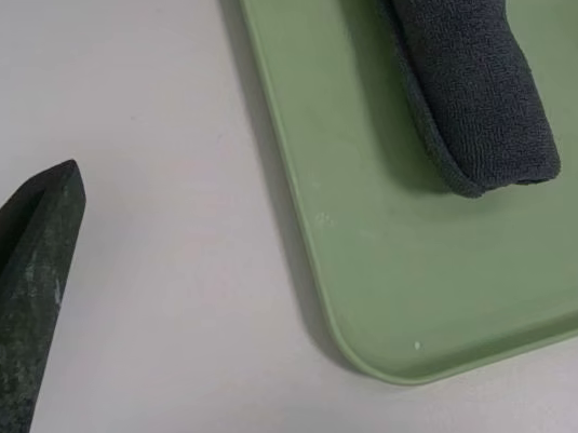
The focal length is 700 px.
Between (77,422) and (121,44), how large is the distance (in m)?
0.152

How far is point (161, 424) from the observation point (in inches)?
10.46

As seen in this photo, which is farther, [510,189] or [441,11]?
[510,189]

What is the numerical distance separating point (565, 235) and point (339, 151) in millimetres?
109

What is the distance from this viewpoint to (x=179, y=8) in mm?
297

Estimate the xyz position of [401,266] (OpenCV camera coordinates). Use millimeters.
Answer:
(47, 21, 293)

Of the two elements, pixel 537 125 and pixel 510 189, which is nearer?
pixel 537 125

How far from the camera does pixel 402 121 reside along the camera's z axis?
12.01 inches

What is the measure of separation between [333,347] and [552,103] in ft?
0.502

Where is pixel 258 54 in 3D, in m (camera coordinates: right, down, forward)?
(-0.013, -0.068, 0.293)

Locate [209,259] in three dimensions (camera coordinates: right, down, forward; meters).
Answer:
(-0.032, 0.017, 0.280)

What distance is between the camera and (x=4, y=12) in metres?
0.282

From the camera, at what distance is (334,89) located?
0.302 meters

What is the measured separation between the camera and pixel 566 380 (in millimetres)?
301

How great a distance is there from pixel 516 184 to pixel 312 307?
98 mm

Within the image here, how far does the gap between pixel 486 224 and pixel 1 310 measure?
250mm

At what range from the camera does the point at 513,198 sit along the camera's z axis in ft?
1.013

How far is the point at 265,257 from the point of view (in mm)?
285

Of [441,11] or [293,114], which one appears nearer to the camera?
[441,11]

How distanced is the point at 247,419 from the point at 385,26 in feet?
0.563

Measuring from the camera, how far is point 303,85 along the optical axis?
0.299 m
